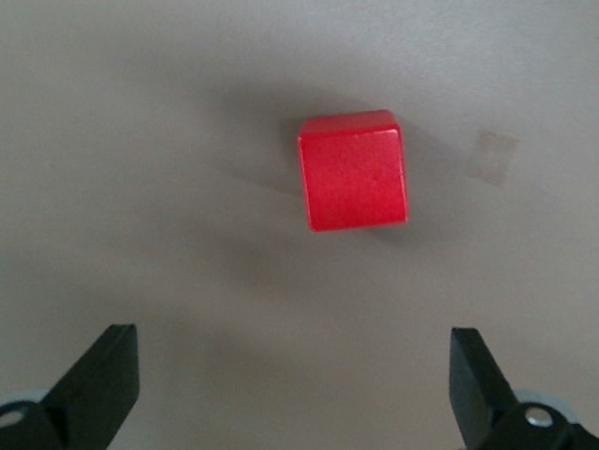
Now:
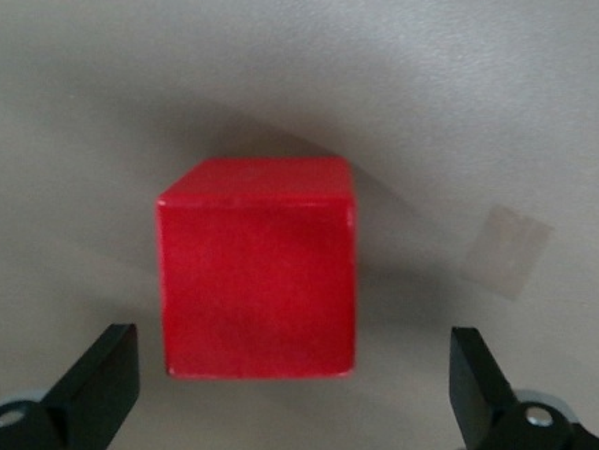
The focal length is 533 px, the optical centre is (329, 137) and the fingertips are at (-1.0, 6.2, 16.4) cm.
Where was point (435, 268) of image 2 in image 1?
[449, 171]
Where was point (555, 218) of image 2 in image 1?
[520, 135]
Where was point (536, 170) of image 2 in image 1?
[505, 106]
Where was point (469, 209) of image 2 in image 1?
[466, 134]
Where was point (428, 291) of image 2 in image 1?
[445, 186]
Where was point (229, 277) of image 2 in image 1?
[338, 176]
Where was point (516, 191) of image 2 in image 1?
[494, 120]
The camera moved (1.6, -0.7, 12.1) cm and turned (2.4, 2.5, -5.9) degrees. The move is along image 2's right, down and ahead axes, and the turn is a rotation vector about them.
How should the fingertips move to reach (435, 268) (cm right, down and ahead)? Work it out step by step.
Same point in image 1: (449, 171)
Lens distortion: small
Corrected for the turn = (449, 171) rotated by (-2.4, -2.5, 5.9) degrees = (420, 204)
Disparity in y = 204 − 268 = -64 px
Pixels from centre = 204 − 137 = 67 px
Depth = (focal length × move down − pixels from centre × move ahead) / disparity = (533 × (-0.7) − 67 × 12.1) / (-64) = (-373.1 − 810.7) / (-64) = -1183.8 / (-64) = 18.5 cm
Right of the camera = (x − centre x) × depth / focal length = (435 − 329) × 18.5 / 533 = 3.7 cm
Down from the camera = (y − centre y) × depth / focal length = (268 − 137) × 18.5 / 533 = 4.5 cm
Offset = (right, down, depth) − fingertips = (3.7, 4.5, 18.5) − (-1.0, 6.2, 16.4) = (4.7, -1.7, 2.1) cm
Is that point where the fingertips would close? no
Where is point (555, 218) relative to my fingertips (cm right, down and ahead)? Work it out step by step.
Same point in image 1: (520, 135)
Lens distortion: small
Corrected for the turn = (520, 135) rotated by (-2.4, -2.5, 5.9) degrees = (493, 175)
Disparity in x = 493 − 555 = -62 px
Pixels from centre = 493 − 329 = 164 px
Depth = (focal length × move right − pixels from centre × move ahead) / disparity = (533 × 1.6 − 164 × 12.1) / (-62) = (852.8 − 1984.4) / (-62) = -1131.6 / (-62) = 18.3 cm
Right of the camera = (x − centre x) × depth / focal length = (555 − 329) × 18.3 / 533 = 7.8 cm
Down from the camera = (y − centre y) × depth / focal length = (218 − 137) × 18.3 / 533 = 2.8 cm
Offset = (right, down, depth) − fingertips = (7.8, 2.8, 18.3) − (-1.0, 6.2, 16.4) = (8.8, -3.4, 1.9) cm
Is that point where the fingertips would close? no
